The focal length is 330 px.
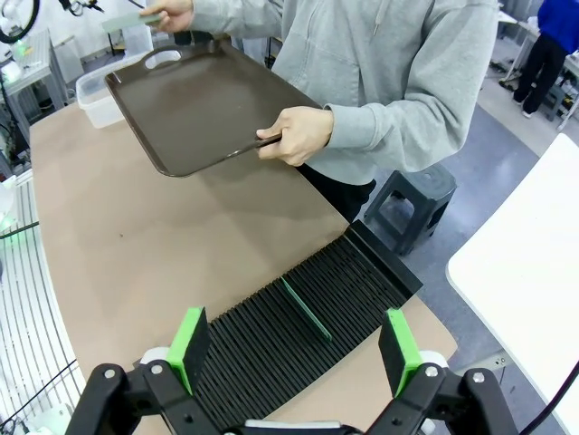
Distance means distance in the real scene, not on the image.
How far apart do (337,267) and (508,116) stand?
321.3cm

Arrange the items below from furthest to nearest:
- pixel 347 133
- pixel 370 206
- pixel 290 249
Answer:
1. pixel 370 206
2. pixel 290 249
3. pixel 347 133

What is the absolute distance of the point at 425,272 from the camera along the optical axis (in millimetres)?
1569

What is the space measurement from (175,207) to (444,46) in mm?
593

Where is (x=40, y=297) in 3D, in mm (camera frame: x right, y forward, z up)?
(-628, 634, -183)

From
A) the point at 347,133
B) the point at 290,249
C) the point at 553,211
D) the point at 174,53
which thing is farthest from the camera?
the point at 553,211

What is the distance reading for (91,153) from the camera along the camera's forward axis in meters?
0.729

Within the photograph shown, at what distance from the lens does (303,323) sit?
0.519 meters

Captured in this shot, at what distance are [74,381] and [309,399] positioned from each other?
0.510 metres

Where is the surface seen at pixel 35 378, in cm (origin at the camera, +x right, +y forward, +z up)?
(-58.5, 52.1, -35.4)

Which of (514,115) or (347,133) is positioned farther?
(514,115)

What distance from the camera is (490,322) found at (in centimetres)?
55.1

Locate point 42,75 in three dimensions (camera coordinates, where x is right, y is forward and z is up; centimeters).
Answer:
(-135.0, 127.1, 81.9)

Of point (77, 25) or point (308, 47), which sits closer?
point (308, 47)

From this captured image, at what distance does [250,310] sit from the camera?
524mm

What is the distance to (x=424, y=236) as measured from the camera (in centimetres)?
164.1

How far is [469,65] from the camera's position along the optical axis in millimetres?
418

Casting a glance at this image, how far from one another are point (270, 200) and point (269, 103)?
0.201 meters

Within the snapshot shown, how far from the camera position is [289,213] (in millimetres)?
664

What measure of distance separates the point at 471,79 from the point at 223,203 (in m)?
0.528

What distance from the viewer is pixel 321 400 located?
455 mm

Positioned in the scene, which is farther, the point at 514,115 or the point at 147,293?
the point at 514,115

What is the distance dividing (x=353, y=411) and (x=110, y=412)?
0.468 m
